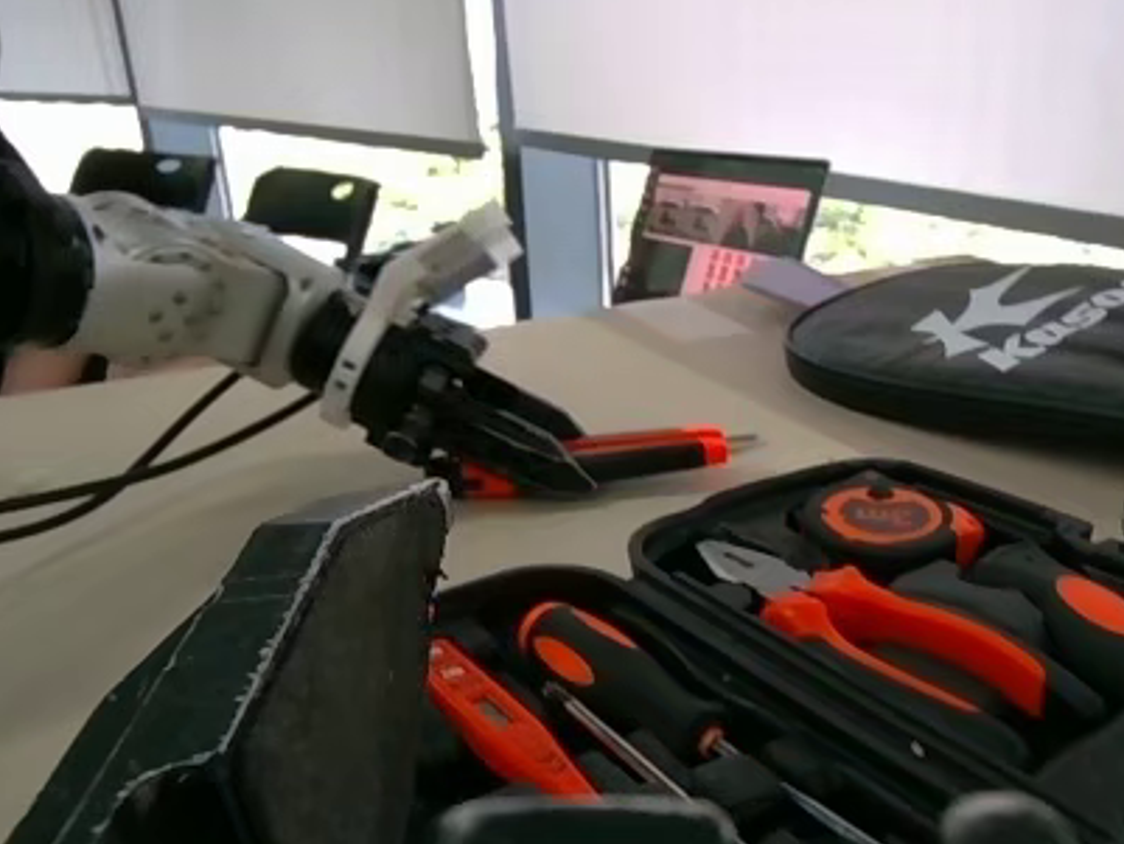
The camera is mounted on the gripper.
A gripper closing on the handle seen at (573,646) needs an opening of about 2 cm.
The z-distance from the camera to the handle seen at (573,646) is 33 cm.
